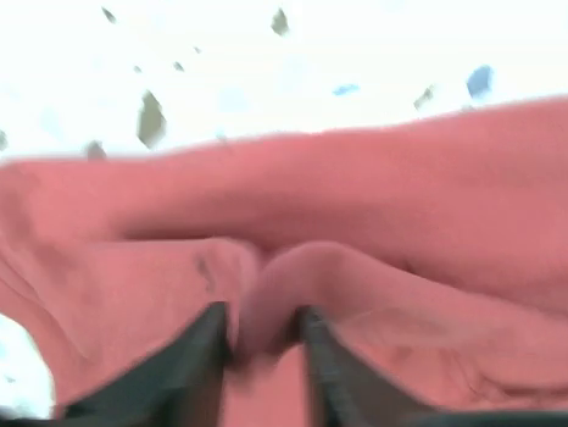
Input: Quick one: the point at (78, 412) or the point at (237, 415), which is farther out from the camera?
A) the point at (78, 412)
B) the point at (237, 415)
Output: B
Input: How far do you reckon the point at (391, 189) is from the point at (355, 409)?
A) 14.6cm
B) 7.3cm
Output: A
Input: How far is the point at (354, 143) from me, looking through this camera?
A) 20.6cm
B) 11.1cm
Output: A
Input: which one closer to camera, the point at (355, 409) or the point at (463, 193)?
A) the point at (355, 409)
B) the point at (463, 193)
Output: A
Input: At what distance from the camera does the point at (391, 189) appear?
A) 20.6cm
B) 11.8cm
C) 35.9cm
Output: A
